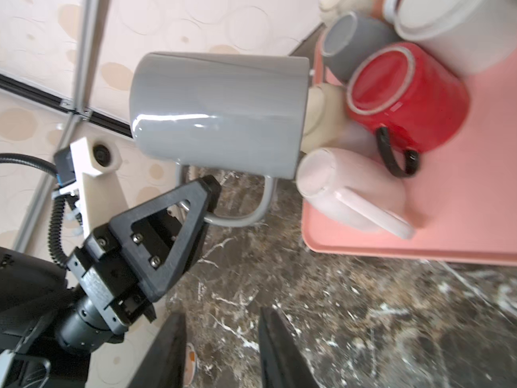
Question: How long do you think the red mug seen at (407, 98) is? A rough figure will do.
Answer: 11 cm

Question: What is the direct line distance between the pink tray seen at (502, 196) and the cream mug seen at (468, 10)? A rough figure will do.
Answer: 15 cm

